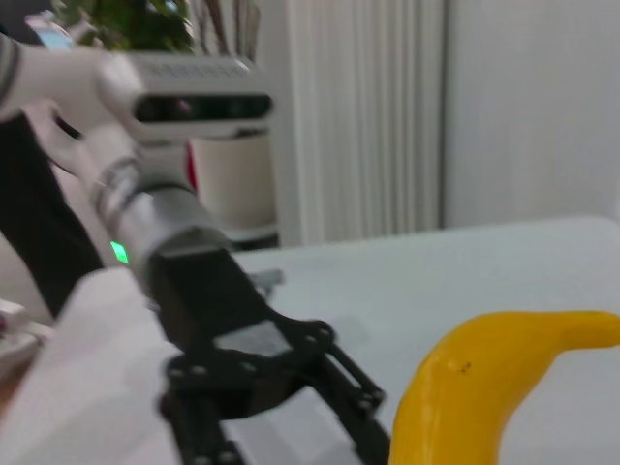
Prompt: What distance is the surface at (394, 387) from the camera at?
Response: 17.2 inches

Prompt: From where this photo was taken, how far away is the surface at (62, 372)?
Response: 19.5 inches

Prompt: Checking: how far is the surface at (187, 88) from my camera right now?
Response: 12.1 inches

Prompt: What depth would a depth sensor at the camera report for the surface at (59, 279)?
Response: 59.5 inches

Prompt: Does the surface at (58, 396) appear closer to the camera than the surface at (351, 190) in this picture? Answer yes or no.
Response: yes

